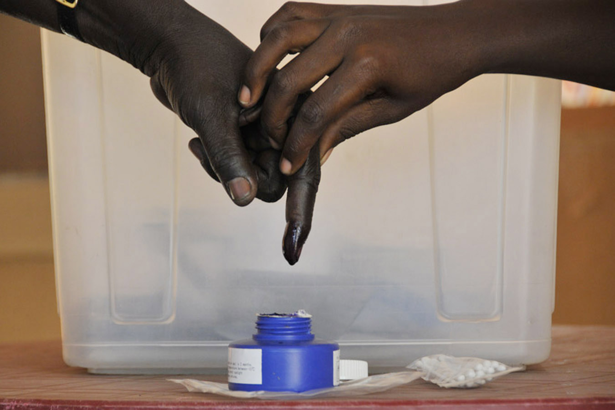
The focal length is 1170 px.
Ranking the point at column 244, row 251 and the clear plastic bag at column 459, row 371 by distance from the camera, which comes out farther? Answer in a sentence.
The point at column 244, row 251, it's more distant.

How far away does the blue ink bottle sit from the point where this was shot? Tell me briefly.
Approximately 66.8 centimeters.

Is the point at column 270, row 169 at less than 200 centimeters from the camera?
Yes.

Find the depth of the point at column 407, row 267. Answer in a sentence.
That's 81.3 centimeters.

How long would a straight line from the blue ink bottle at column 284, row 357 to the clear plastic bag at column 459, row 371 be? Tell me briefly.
About 11.3 centimeters.

